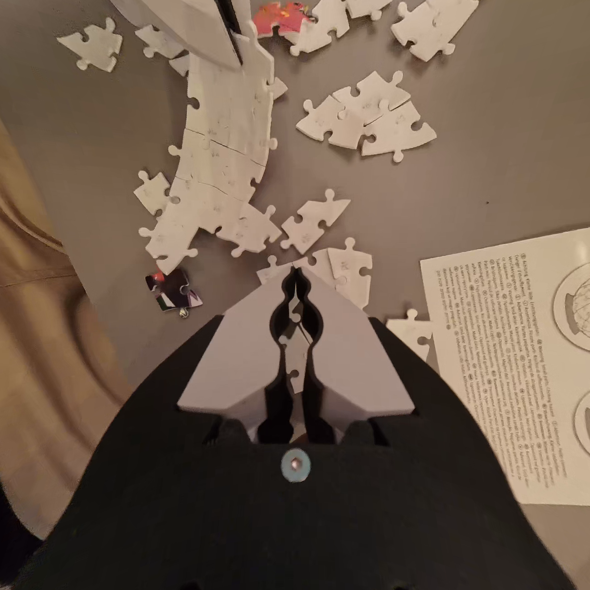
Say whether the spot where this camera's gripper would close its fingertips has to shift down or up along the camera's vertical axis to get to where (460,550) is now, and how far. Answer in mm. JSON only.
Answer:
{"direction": "down", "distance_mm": 56}

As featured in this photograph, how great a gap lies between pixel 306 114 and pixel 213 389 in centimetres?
16.3

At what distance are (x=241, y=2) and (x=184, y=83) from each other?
74mm

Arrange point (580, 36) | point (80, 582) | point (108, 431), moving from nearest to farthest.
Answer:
point (80, 582)
point (108, 431)
point (580, 36)

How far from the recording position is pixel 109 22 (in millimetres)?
161

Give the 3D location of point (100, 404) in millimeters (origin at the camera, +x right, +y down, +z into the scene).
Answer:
(-149, 84, 190)

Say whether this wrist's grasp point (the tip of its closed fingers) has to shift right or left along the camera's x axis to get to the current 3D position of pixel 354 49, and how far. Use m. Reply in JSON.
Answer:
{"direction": "right", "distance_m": 0.035}

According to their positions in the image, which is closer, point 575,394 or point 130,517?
point 130,517

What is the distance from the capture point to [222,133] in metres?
0.148

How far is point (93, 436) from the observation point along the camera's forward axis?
19.2cm

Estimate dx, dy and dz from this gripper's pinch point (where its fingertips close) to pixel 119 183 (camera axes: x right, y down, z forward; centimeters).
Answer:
(-12.0, -6.0, 1.5)

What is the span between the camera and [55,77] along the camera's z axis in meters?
0.169

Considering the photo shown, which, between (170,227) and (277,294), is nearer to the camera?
(277,294)

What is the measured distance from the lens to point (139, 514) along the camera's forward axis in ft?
0.141

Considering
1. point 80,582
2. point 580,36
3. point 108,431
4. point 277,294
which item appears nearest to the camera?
point 80,582

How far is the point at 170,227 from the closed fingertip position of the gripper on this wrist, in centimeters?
8.8

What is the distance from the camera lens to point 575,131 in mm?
133

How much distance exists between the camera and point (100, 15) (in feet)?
0.536

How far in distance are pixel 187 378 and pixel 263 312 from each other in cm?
3.6

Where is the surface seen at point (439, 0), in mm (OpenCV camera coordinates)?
(80, -163, 137)

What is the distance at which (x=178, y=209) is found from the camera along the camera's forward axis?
0.162 m

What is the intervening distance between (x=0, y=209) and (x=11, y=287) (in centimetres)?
6.7

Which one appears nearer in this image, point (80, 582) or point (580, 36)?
point (80, 582)

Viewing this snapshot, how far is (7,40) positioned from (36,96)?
0.145 feet

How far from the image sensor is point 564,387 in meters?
0.139

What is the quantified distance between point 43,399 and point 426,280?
0.901ft

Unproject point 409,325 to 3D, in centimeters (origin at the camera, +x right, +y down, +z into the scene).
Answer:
(6.8, 1.8, 14.7)
